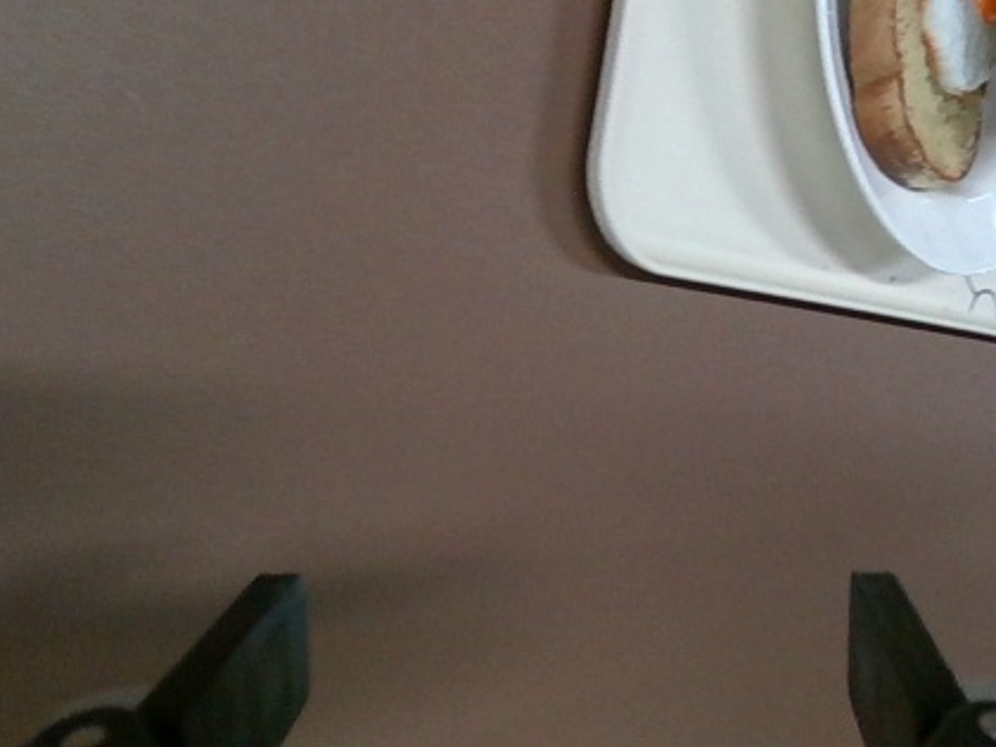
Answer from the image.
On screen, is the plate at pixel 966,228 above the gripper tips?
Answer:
Yes.
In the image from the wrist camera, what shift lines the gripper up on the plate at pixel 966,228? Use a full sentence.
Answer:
The gripper is lined up with the plate at pixel 966,228 once it moves 15.5 cm to the right and 4.8 cm up.
